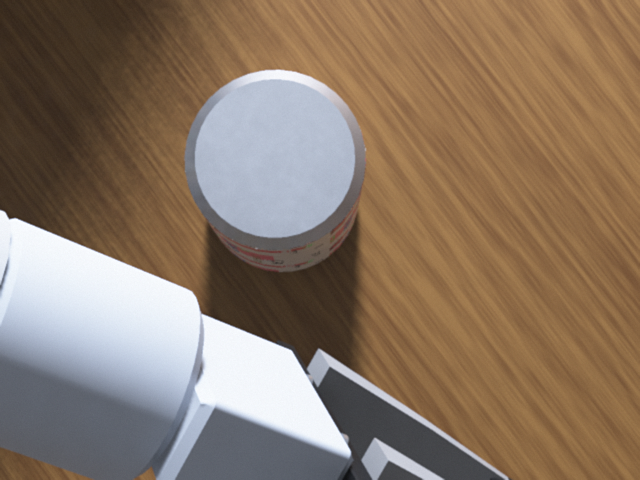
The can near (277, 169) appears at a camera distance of 22.6 inches.
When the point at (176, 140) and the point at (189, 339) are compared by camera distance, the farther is the point at (176, 140).
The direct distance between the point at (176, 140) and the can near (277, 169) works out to 5.3 inches.
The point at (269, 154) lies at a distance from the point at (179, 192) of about 5.1 inches.
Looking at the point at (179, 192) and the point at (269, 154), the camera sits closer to the point at (269, 154).
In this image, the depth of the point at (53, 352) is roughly 14.1 inches.
